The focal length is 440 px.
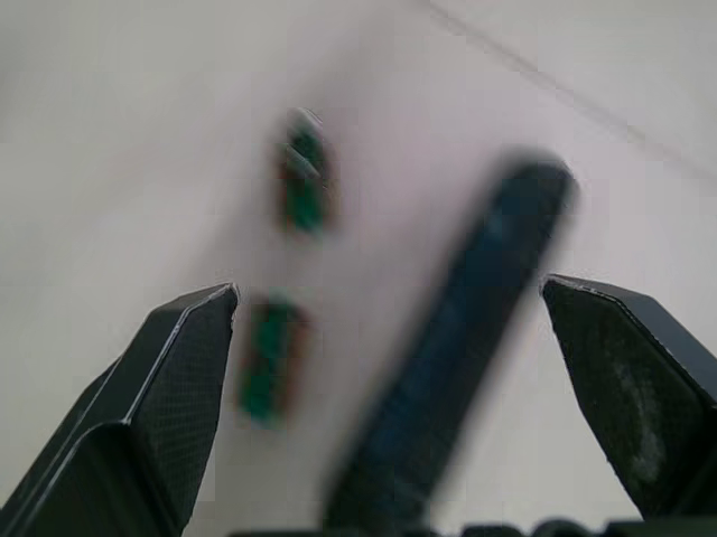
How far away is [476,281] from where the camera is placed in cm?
17.4

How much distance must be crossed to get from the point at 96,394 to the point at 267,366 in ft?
0.346

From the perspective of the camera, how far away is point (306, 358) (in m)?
0.167

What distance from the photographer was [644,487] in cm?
6.8

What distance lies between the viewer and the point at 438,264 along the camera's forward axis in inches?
7.03

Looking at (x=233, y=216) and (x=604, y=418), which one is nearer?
(x=604, y=418)

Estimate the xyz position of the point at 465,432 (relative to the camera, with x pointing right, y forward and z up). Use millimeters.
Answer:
(38, 154, -59)

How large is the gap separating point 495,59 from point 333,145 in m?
0.090

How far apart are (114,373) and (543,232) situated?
16.1 centimetres

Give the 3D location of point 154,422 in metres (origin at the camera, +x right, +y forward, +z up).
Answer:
(-0.029, 0.062, -0.023)

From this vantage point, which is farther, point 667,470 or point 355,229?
point 355,229

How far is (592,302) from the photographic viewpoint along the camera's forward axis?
0.081 meters

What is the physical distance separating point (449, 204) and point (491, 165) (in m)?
0.027

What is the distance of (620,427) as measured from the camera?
73 mm

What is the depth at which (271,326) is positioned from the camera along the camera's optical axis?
17.0cm

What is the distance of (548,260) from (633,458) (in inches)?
4.61

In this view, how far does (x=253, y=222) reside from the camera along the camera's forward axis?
0.589 feet

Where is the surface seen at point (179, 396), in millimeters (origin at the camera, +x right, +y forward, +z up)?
(-29, 70, -21)

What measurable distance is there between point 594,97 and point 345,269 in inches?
5.61

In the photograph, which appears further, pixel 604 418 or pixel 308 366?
pixel 308 366

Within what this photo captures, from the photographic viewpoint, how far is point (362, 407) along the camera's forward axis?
0.162m
